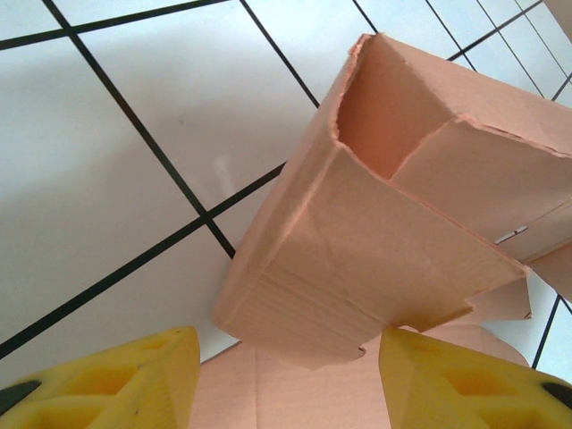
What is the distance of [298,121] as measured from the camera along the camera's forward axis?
199 mm

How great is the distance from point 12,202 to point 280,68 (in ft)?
0.49

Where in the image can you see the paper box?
(357, 241)

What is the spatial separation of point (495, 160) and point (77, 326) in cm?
13.4

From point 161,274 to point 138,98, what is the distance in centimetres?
8.0

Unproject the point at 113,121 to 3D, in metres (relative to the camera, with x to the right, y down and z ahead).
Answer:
(-0.073, -0.040, 0.149)

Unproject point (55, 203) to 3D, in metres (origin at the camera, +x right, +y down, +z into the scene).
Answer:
(-0.084, -0.005, 0.129)

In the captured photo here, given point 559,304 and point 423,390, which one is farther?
point 559,304

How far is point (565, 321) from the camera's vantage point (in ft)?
0.87

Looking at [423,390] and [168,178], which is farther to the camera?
[168,178]

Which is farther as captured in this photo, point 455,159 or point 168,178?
point 168,178

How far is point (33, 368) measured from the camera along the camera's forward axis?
4.42 inches

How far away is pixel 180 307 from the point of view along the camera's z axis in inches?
5.49

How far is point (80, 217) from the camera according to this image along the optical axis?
13.2cm

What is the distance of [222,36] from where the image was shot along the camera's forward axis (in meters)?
0.19

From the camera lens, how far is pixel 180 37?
0.18 meters

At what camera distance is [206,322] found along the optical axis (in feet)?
0.47

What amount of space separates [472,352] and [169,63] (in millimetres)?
171
